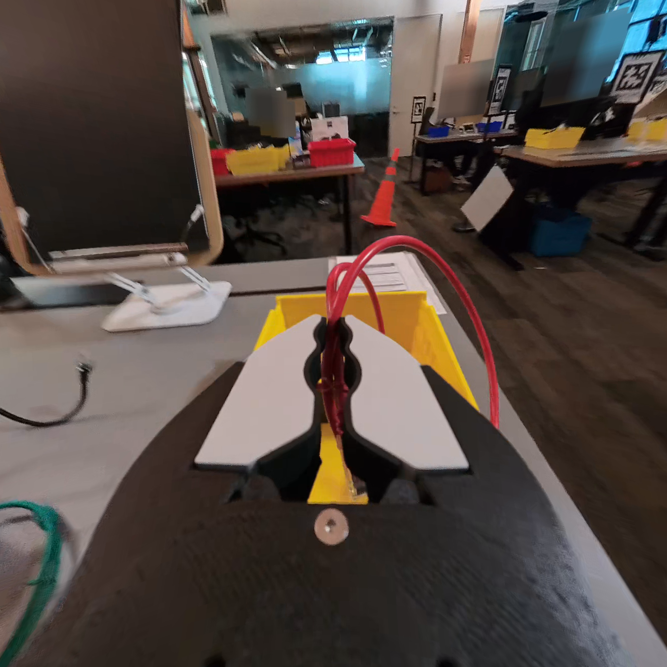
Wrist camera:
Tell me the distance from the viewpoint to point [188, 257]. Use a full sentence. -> The camera sees point [188, 257] at a depth of 0.457 meters.
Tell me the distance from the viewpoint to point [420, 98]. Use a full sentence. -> The camera sees point [420, 98] at a depth of 4.038 meters.
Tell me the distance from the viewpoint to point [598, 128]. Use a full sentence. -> The camera sees point [598, 128] at a depth of 2.051 meters.
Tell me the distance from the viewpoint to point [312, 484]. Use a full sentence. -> The camera sees point [312, 484] at a depth of 0.289 meters.
